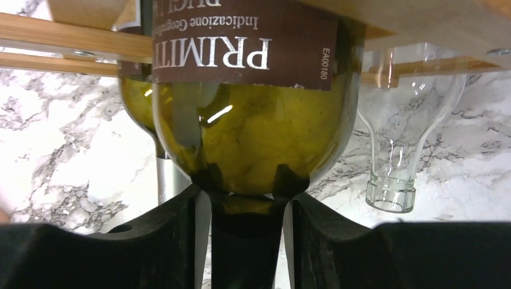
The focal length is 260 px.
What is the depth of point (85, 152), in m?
0.305
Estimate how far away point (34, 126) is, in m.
0.316
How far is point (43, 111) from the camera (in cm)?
31.1
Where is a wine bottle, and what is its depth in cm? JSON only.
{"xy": [258, 59], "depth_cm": 7.1}
